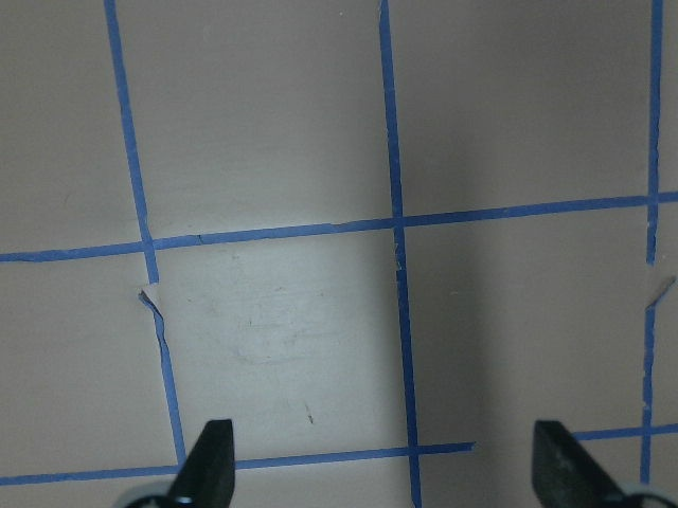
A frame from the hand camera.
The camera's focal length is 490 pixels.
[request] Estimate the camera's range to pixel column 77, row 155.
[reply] 0.46m.
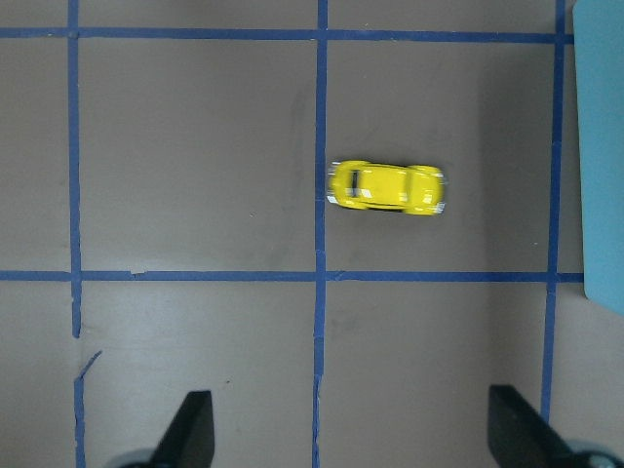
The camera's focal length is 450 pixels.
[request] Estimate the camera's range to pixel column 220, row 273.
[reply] 0.46m.
